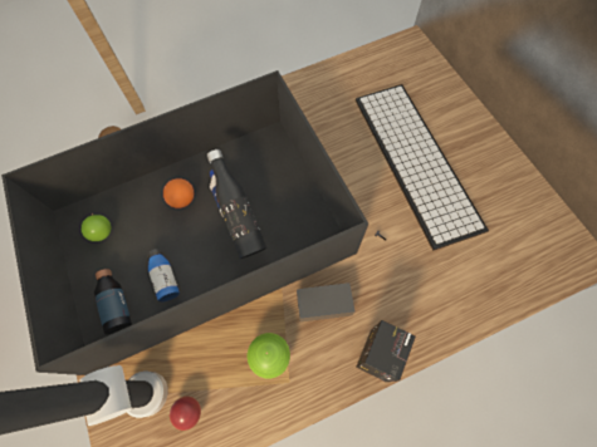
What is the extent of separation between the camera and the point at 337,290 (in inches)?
31.19

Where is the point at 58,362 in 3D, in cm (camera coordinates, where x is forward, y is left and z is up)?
(62.1, 38.5, -22.2)

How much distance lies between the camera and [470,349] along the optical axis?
1699 mm

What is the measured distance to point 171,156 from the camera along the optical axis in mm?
929

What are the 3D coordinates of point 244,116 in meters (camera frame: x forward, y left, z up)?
(0.922, 0.128, 0.254)

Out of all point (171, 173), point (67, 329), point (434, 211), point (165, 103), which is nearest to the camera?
point (67, 329)

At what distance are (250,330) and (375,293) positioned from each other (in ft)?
0.881

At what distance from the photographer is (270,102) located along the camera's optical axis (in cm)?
92.2

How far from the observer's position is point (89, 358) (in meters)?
0.677

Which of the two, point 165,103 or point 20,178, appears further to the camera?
point 165,103

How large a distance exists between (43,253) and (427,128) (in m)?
0.903

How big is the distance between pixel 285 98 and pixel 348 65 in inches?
12.17

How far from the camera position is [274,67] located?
2.310m

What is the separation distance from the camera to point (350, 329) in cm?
80.7

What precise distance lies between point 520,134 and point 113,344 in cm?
97.4

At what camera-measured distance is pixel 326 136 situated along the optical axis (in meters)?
0.987

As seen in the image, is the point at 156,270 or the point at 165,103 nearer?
the point at 156,270

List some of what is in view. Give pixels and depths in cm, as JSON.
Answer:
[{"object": "keyboard", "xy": [420, 168], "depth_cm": 92.9}, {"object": "box", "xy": [386, 352], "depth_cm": 67.3}, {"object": "bottle", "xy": [161, 276], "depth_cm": 80.1}]
